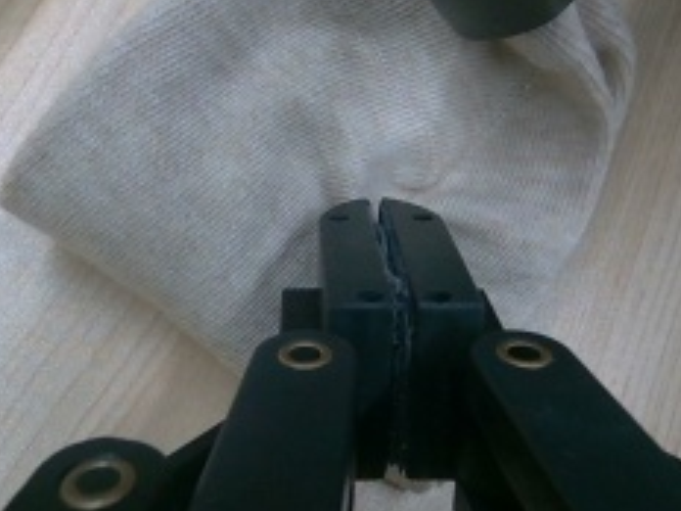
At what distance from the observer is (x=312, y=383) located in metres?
0.068

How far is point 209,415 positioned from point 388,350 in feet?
0.151

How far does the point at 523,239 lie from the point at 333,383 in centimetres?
6.5

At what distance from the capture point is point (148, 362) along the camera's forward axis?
0.368 ft

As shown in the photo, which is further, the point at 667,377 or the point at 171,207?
the point at 667,377

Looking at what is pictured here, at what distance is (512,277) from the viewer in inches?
4.65

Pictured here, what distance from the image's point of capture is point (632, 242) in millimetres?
138

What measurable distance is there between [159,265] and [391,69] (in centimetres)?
5.8

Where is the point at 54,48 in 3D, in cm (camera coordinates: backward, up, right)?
(-12.6, 4.1, -5.7)

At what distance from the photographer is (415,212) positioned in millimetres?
105

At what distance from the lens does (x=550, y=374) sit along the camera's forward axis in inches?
2.70

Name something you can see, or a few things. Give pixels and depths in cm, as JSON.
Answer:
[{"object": "beige knit cloth", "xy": [295, 104], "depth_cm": 11.3}]

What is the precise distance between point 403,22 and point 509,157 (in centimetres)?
3.3

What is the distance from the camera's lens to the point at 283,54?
0.112 m

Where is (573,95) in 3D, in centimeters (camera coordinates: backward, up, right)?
(-12.5, 3.1, 4.5)

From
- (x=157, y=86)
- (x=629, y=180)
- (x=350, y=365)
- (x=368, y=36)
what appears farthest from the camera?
(x=629, y=180)

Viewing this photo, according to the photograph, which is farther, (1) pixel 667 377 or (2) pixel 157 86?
(1) pixel 667 377

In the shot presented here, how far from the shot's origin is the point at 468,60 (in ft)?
0.410
